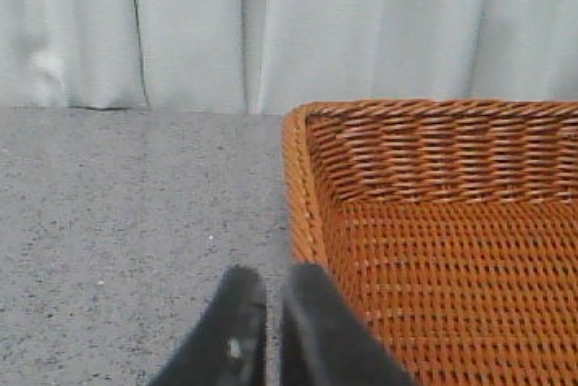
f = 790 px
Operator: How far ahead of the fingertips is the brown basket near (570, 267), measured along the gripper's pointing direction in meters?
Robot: 0.275 meters or so.
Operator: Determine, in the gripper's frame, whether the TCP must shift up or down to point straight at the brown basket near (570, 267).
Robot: It's down in the gripper's frame.
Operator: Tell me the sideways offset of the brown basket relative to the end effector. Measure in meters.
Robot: Something like 0.163 meters to the right.
